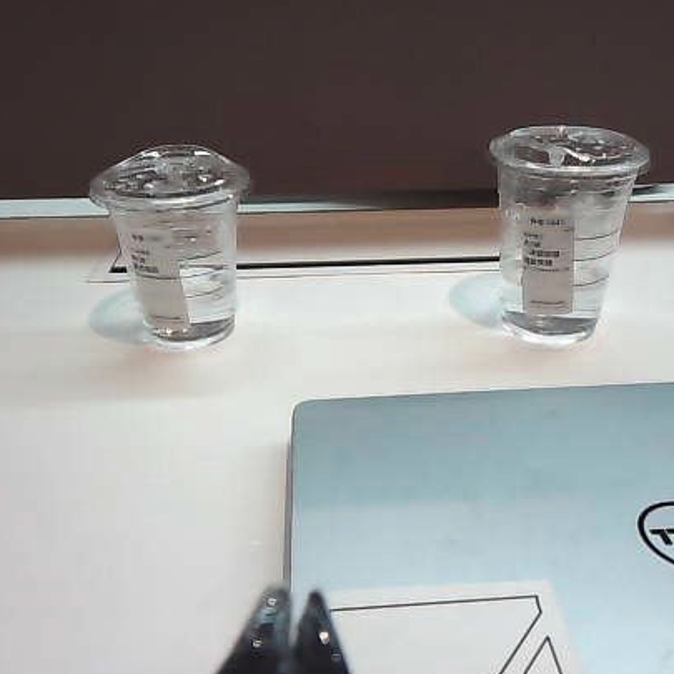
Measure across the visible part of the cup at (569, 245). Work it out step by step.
True span: about 14.1 cm
Endpoints: (569, 125), (569, 341)
Span in pixels = 341 - 125 = 216 px
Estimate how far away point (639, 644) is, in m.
0.265
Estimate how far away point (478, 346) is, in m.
0.498
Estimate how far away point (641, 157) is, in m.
0.455
